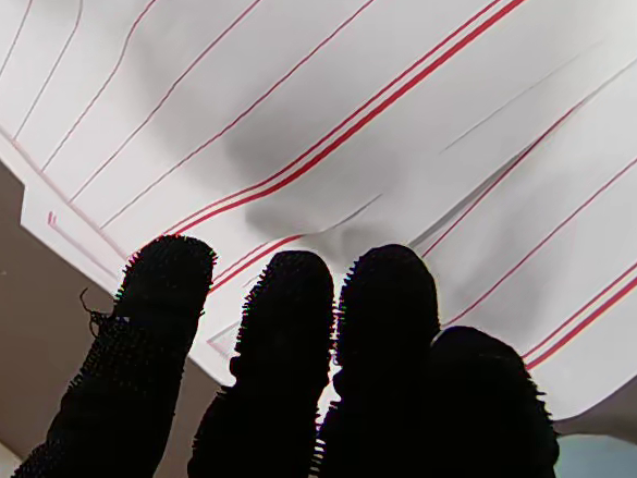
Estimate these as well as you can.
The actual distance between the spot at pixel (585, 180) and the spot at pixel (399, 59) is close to 47 mm.
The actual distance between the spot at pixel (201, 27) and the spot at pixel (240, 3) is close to 14 mm.
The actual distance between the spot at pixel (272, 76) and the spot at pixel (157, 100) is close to 41 mm.
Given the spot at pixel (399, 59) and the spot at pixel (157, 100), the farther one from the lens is the spot at pixel (157, 100).
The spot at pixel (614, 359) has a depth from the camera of 172 mm.
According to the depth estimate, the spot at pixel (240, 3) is 146 mm from the camera.
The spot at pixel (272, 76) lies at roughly 155 mm from the camera.
